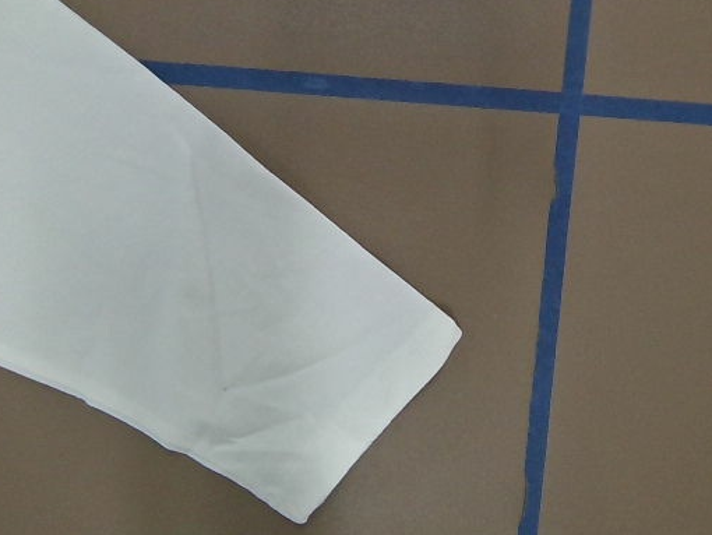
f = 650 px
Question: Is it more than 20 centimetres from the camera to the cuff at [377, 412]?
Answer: Yes

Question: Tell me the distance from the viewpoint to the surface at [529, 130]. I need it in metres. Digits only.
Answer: 0.307

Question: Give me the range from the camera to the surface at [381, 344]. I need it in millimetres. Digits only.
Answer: 310

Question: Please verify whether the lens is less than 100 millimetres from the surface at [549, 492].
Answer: No

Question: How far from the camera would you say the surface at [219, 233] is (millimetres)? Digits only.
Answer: 307

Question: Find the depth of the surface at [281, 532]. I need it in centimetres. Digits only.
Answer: 32.2

